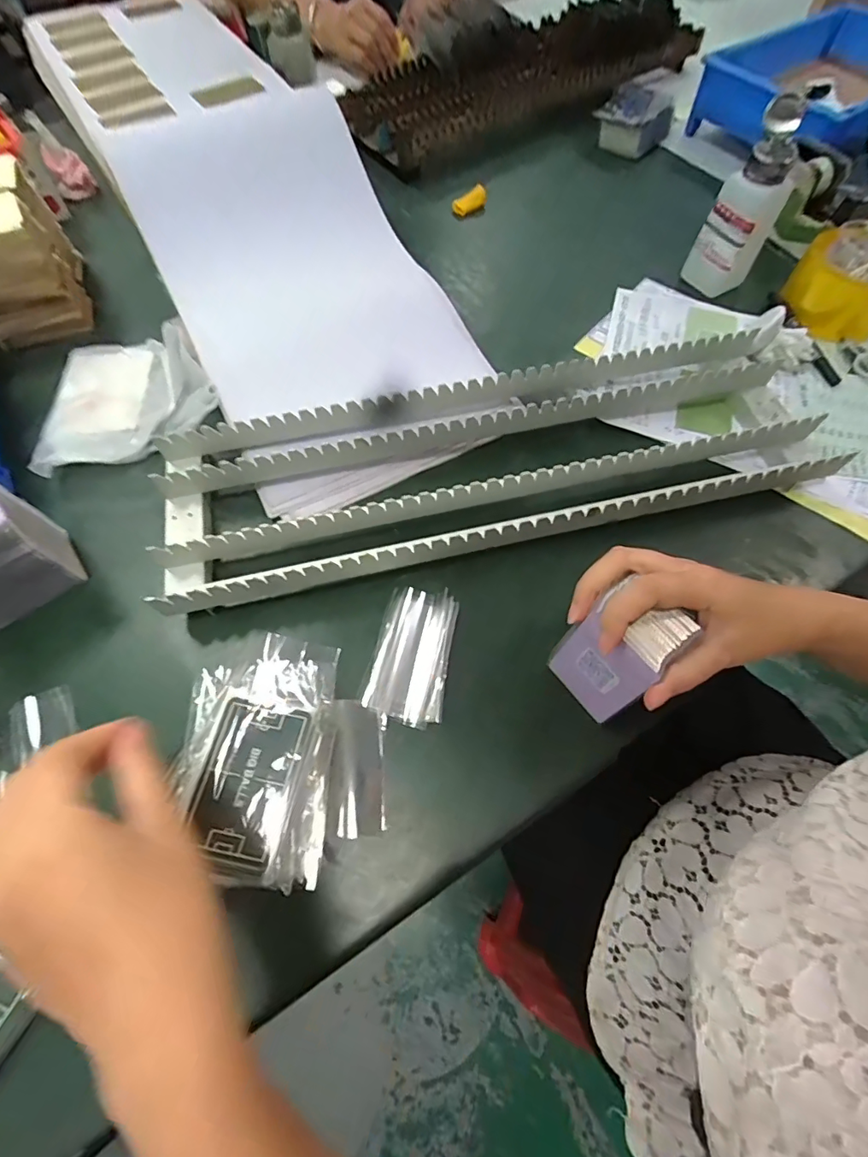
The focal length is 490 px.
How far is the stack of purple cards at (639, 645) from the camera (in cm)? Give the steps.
Opposite edges: (585, 711), (685, 611)
Physical span ≈ 9.5 cm
Apparent span = √((685 - 585)² + (711 - 611)²) = 141 px
Distance from the camera = focal length × physical span / apparent span = 490 × 9.5 / 141 = 33.0 cm
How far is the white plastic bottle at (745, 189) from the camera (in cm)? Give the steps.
Opposite edges: (803, 95), (699, 294)
Physical span ≈ 22.9 cm
Apparent span = √((803 - 699)² + (294 - 95)²) = 225 px
Distance from the camera = focal length × physical span / apparent span = 490 × 22.9 / 225 = 49.9 cm
